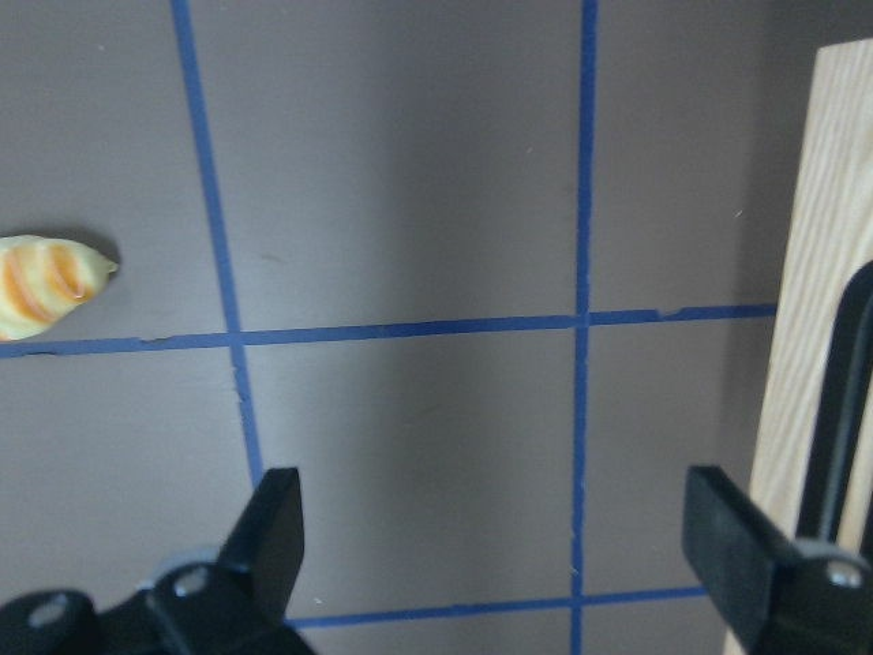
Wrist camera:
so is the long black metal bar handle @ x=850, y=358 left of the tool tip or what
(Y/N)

N

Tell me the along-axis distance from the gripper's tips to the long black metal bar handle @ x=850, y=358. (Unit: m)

0.058 m ahead.

